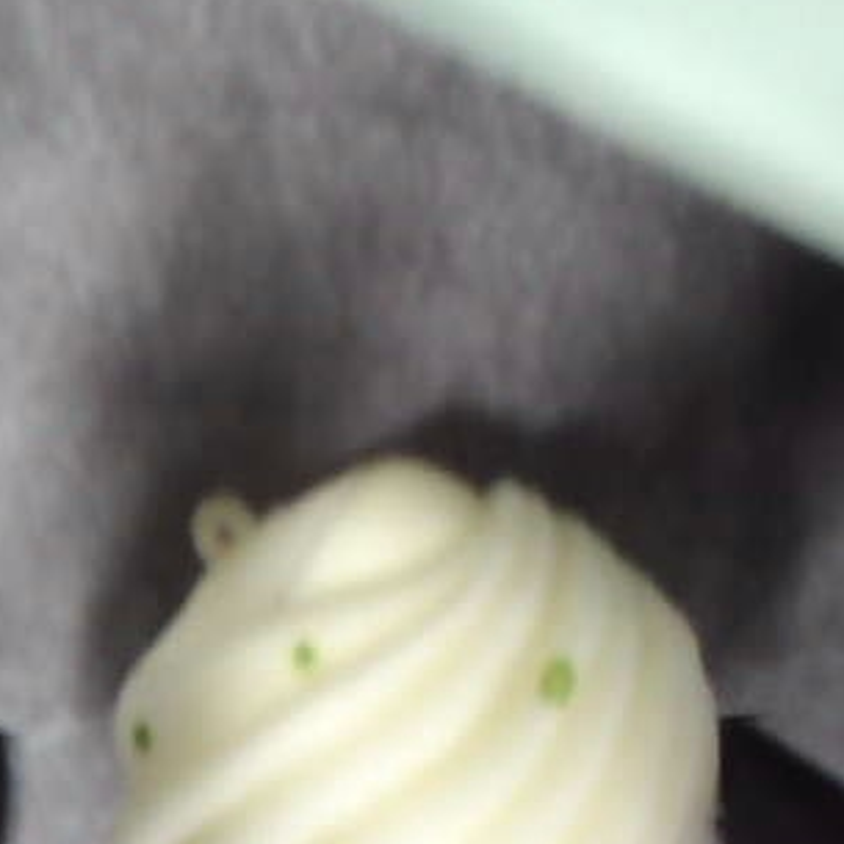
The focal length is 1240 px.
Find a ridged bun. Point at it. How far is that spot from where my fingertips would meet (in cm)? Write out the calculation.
Where the fingertips would meet: pixel (367, 766), depth ≈ 12.3 cm
Ridged bun: pixel (413, 781), depth ≈ 10.1 cm
Ahead = object depth − fingertip depth = 10.1 − 12.3 = -2.2 cm
Right of the fingertips ≈ 0.4 cm
Down from the fingertips ≈ -0.4 cm
Straight-line distance = √(ahead² + right² + down²) = √((-2.2)² + 0.4² + (-0.4)²) = 2.3 cm
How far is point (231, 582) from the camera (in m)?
0.11
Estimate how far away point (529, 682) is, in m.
0.10
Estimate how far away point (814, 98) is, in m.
0.06
